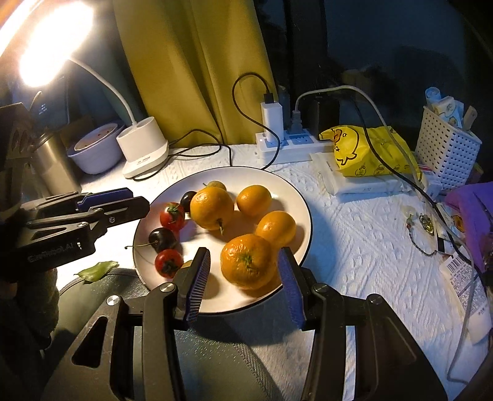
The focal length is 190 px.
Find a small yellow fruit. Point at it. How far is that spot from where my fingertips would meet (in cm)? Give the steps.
Where the fingertips would meet: pixel (245, 254), depth: about 12.9 cm
Small yellow fruit: pixel (276, 226), depth: about 16.1 cm
Ahead = object depth - fingertip depth = 16.1 - 12.9 = 3.2 cm
Right of the fingertips: about 2.7 cm
Down from the fingertips: about -1.6 cm
Straight-line distance = sqrt(ahead^2 + right^2 + down^2) = sqrt(3.2^2 + 2.7^2 + (-1.6)^2) = 4.5 cm
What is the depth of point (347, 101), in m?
0.228
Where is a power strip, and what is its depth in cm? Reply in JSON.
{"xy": [296, 146], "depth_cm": 27.0}
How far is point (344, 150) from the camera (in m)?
0.210
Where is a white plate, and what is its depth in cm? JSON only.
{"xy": [223, 297], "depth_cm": 14.2}
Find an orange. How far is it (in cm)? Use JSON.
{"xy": [249, 266], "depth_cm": 12.9}
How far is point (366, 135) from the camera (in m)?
0.177
